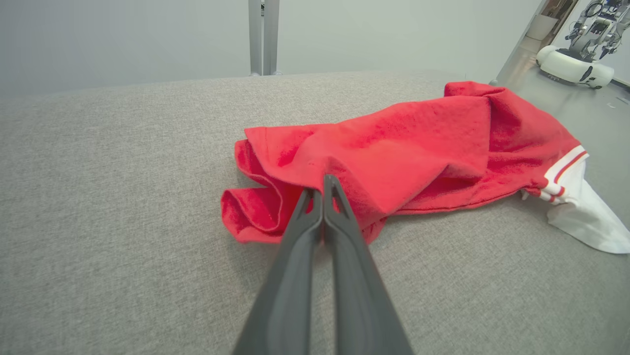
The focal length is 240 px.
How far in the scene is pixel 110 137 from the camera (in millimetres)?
207

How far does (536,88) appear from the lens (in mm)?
2207

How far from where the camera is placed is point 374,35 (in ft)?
2.43

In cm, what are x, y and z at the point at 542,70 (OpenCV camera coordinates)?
(263.2, -115.5, 266.1)

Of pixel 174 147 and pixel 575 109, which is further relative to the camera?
pixel 575 109

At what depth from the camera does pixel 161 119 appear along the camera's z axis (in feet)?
0.78

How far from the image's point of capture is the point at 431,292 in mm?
155

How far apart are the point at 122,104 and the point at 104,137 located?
2.63 inches

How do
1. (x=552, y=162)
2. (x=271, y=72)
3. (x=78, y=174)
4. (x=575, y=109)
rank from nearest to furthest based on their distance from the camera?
(x=78, y=174)
(x=552, y=162)
(x=271, y=72)
(x=575, y=109)

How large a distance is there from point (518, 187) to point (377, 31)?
26.96 inches

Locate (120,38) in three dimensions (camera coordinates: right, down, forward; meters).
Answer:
(-0.412, -0.278, 0.489)

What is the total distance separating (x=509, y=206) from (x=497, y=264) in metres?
0.07

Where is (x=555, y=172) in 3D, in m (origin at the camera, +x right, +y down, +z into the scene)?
(0.233, 0.003, 0.223)

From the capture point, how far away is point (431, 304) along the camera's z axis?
0.15m

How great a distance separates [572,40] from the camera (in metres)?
2.36

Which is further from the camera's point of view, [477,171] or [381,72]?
[381,72]

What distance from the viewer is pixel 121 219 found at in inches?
6.01

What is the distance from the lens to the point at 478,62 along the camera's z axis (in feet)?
3.06

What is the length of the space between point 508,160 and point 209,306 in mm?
286

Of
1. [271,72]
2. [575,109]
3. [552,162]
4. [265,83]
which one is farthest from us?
[575,109]

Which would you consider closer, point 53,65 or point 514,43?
point 53,65

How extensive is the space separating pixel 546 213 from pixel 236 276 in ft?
0.96

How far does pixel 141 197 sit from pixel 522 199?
340 mm
